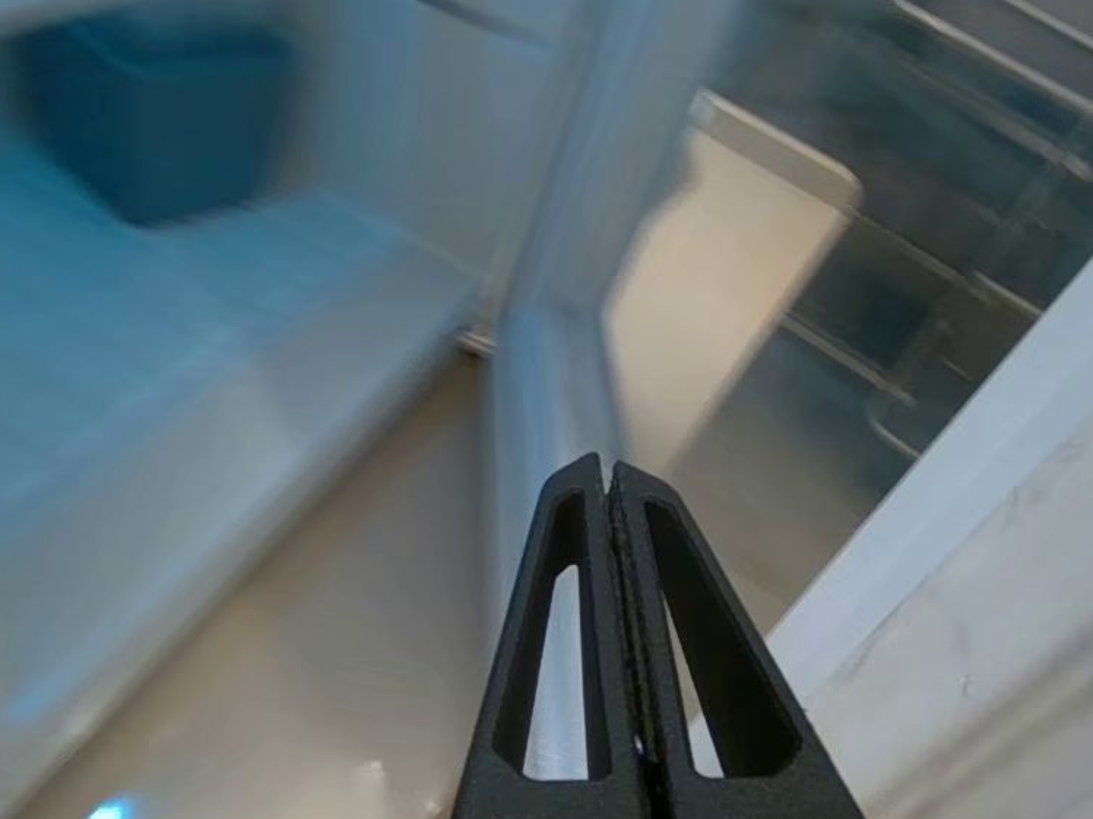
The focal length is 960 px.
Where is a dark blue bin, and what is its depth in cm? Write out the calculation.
Location: (164, 120)
Edges: (24, 118), (284, 118)
Span in pixels = 284 - 24 = 260 px
Actual span ≈ 10.9 cm
Depth = focal length · actual span / span in pixels = 960 · 10.9 / 260 = 40.2 cm
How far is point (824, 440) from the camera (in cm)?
194.1
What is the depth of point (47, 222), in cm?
41.9
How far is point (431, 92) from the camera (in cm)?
41.8
